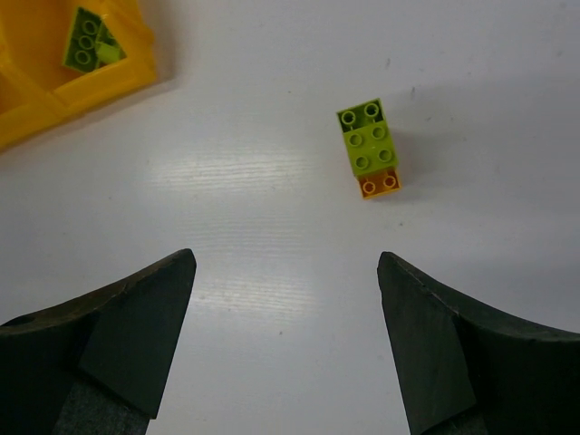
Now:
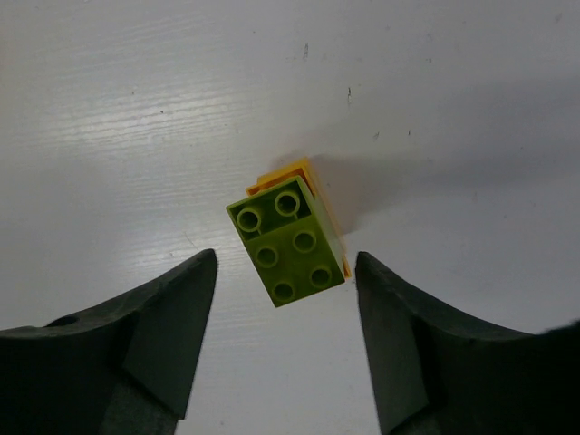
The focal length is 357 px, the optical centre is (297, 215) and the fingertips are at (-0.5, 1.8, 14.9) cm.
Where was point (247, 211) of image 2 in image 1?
[348, 112]
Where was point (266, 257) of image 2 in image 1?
[355, 140]
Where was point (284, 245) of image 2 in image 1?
[366, 134]
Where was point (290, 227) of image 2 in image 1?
[370, 124]
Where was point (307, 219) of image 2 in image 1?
[380, 122]
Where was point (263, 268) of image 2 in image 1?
[352, 146]
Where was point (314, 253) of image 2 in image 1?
[383, 139]
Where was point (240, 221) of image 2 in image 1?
[343, 118]
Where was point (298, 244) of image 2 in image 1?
[374, 134]
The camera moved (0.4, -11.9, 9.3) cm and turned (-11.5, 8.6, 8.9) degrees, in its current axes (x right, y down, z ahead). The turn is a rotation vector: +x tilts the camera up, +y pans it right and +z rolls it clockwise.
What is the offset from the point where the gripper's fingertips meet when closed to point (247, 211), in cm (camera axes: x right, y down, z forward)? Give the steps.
Match in image 1: (348, 112)
Lens distortion: small
Without the rotation = (348, 112) rotated by (11.5, -8.6, -8.9) degrees = (272, 27)
Disparity in y = 27 − 211 = -184 px
Pixels from centre = 27 − 215 = -188 px
Depth = (focal length × move down − pixels from centre × move ahead) / disparity = (357 × (-11.9) − (-188) × 9.3) / (-184) = (-4248.3 − (-1748.4)) / (-184) = -2499.9 / (-184) = 13.6 cm
Right of the camera = (x − centre x) × depth / focal length = (247 − 297) × 13.6 / 357 = -1.9 cm
Down from the camera = (y − centre y) × depth / focal length = (211 − 215) × 13.6 / 357 = -0.2 cm
From the fingertips = (right, down, depth) − fingertips = (-1.9, -0.2, 13.6) − (-0.5, 1.8, 14.9) = (-1.4, -2.0, -1.3) cm
Between the fingers? no
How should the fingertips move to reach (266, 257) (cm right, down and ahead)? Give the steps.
Match in image 1: (355, 140)
Lens distortion: small
Without the rotation = (355, 140) rotated by (11.5, -8.6, -8.9) degrees = (284, 58)
Disparity in y = 58 − 257 = -199 px
Pixels from centre = 58 − 215 = -157 px
Depth = (focal length × move down − pixels from centre × move ahead) / disparity = (357 × (-11.9) − (-157) × 9.3) / (-199) = (-4248.3 − (-1460.1)) / (-199) = -2788.2 / (-199) = 14.0 cm
Right of the camera = (x − centre x) × depth / focal length = (266 − 297) × 14.0 / 357 = -1.2 cm
Down from the camera = (y − centre y) × depth / focal length = (257 − 215) × 14.0 / 357 = 1.6 cm
From the fingertips = (right, down, depth) − fingertips = (-1.2, 1.6, 14.0) − (-0.5, 1.8, 14.9) = (-0.7, -0.2, -0.9) cm
Between the fingers? yes
